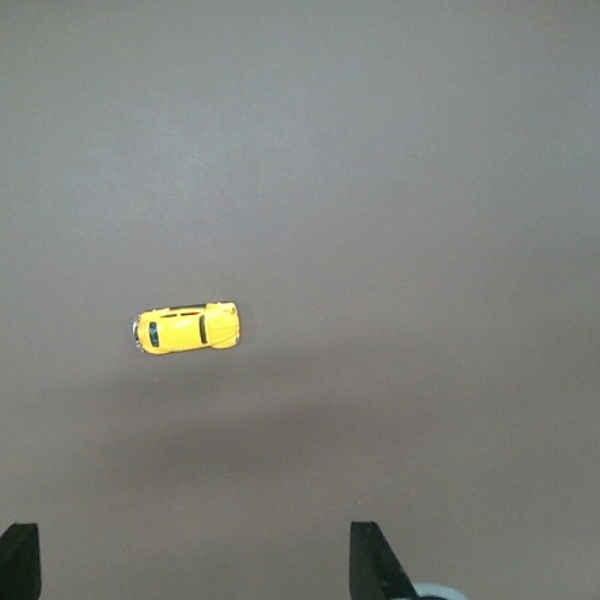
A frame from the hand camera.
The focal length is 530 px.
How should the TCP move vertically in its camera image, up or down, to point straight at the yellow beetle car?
up
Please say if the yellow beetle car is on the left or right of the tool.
left
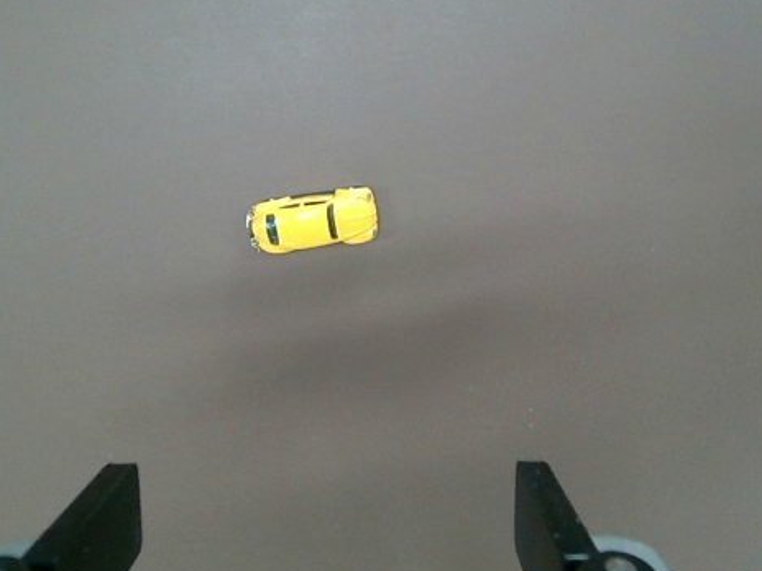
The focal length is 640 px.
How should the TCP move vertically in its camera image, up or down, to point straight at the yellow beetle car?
up
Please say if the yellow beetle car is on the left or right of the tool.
left
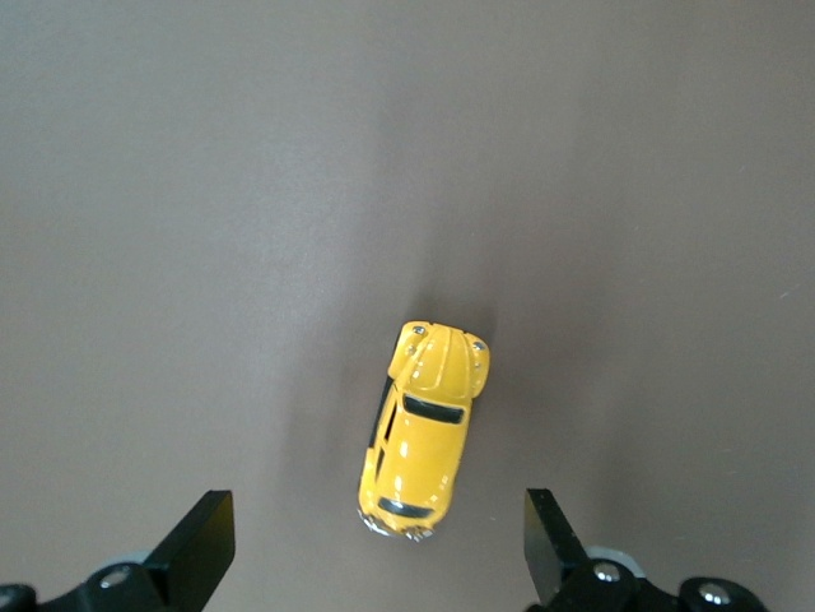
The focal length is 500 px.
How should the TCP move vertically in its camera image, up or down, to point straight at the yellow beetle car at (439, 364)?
up
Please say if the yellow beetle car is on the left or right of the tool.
right
